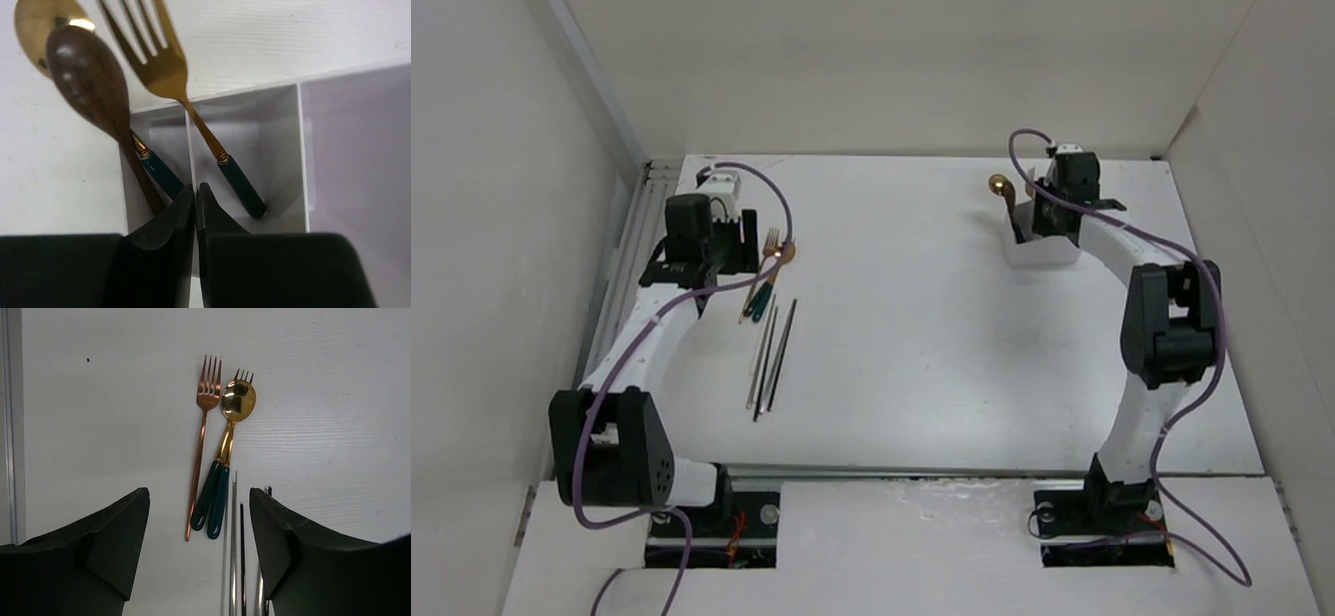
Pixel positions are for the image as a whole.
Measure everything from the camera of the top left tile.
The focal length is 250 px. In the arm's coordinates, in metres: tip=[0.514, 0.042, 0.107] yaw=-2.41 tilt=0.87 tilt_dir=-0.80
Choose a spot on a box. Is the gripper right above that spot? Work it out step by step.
Box: at (277, 132)
Going straight down, the gripper lands at: (205, 178)
Gap right in the image ~ 0.053 m
Gap up in the image ~ 0.035 m
Image right, in the arm's axes = (cos(yaw), sin(yaw)) = (cos(-2.41), sin(-2.41)) = (-0.744, -0.668)
Image up, in the arm's axes = (-sin(yaw), cos(yaw)) = (0.668, -0.744)
Move = gap right * image right + gap up * image up = 0.053 * (-0.744, -0.668) + 0.035 * (0.668, -0.744) = (-0.016, -0.061) m
Goal = tip + move = (0.514, 0.042) + (-0.016, -0.061) = (0.498, -0.019) m
Length of the move = sqrt((-0.016)**2 + (-0.061)**2) = 0.063 m
Lined up (within 0.02 m)? 0.063 >= 0.02, so no
